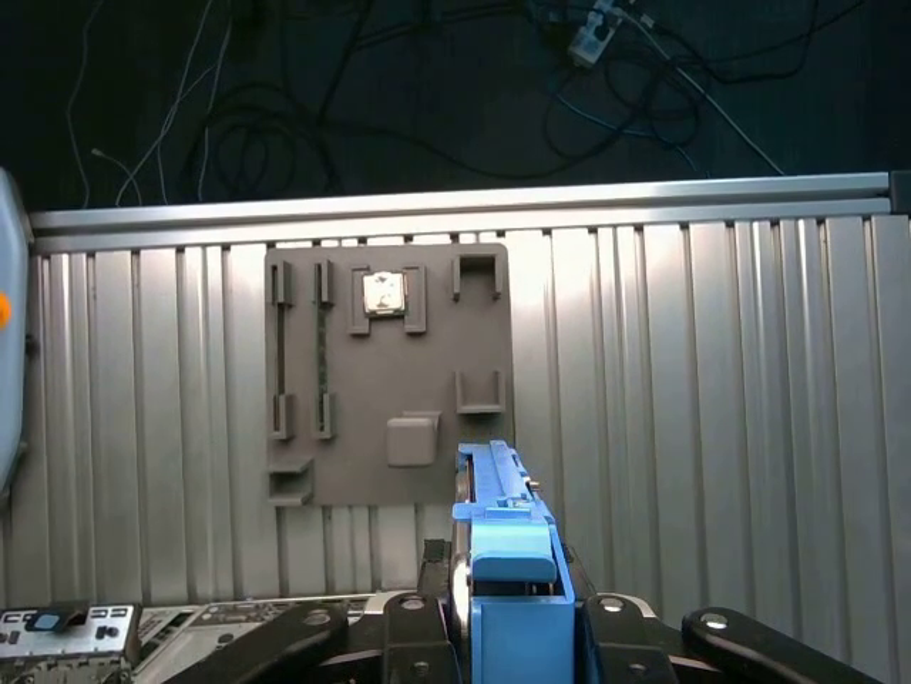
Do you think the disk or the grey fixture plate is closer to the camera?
the disk
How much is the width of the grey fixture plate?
203 millimetres
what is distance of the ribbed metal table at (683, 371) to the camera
483 millimetres
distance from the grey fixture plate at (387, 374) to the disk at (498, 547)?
363 millimetres
